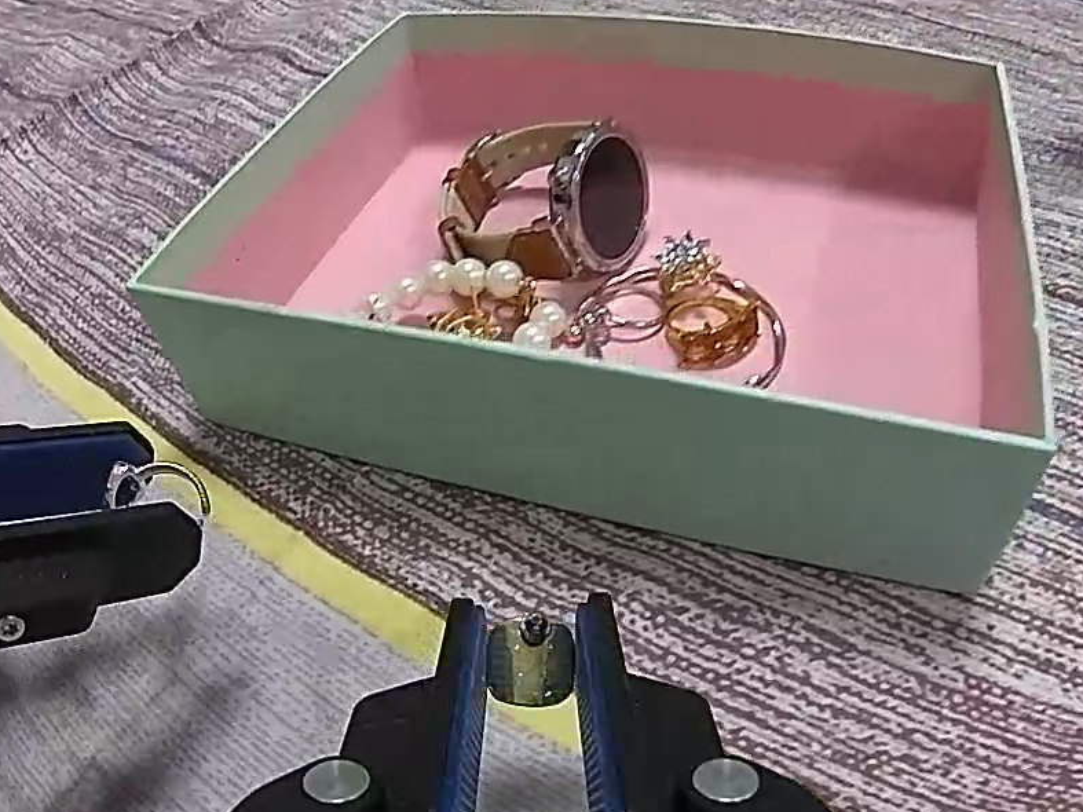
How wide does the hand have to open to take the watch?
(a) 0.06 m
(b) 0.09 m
a
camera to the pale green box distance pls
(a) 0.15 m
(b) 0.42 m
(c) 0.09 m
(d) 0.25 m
a
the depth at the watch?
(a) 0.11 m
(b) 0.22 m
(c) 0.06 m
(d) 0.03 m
b
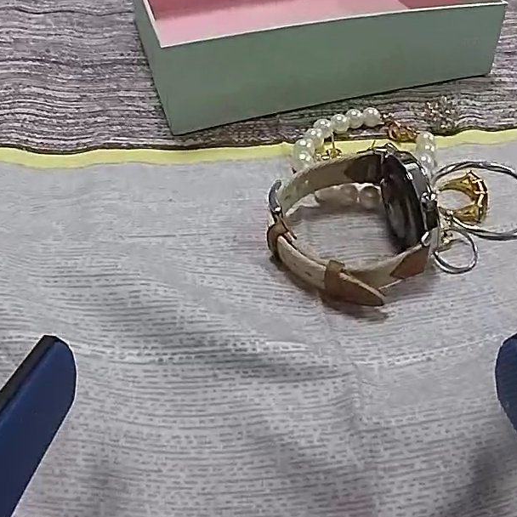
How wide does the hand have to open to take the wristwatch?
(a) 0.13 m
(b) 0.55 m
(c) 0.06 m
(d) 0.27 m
c
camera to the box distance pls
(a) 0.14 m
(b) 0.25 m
b
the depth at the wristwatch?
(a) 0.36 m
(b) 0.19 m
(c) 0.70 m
b
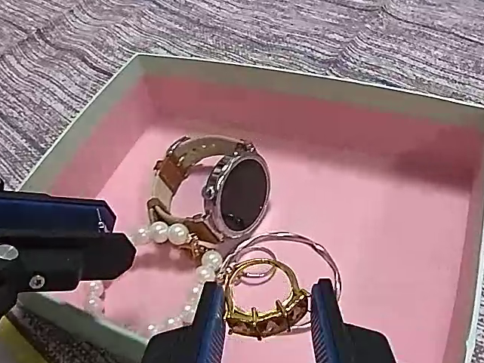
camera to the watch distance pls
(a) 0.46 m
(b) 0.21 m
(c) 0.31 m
b
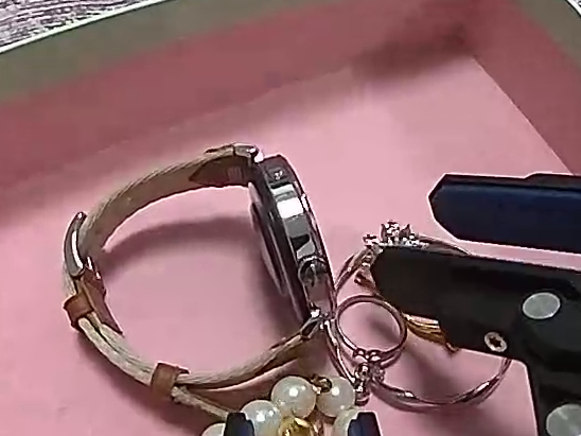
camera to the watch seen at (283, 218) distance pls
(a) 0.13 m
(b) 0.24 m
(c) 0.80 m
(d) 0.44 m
a
